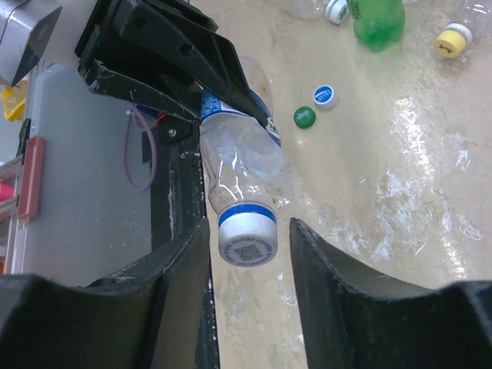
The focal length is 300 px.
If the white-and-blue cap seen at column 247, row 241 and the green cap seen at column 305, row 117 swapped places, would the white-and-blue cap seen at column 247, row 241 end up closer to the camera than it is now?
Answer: No.
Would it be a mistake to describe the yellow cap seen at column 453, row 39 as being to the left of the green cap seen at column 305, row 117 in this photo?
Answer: Yes.
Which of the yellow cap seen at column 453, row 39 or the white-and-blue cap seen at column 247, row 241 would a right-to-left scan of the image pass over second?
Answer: The white-and-blue cap.
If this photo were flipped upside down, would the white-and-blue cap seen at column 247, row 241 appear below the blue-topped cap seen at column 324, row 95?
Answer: No.
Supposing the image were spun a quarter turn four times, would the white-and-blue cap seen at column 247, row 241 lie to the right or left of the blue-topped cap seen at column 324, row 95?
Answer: Left.
